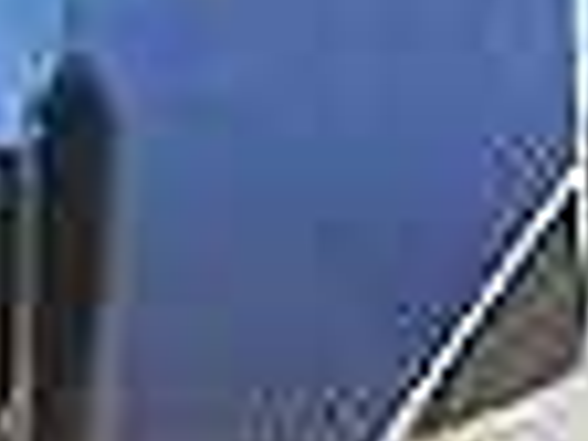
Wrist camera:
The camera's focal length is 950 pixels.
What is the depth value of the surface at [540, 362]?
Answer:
About 16.2 in from the camera.
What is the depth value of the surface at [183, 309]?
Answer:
About 15.5 in from the camera.
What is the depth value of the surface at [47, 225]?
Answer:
About 15.6 in from the camera.
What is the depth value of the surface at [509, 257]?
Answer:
About 15.4 in from the camera.
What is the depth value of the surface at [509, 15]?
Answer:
About 16.5 in from the camera.
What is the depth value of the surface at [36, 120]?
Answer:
About 16.0 in from the camera.
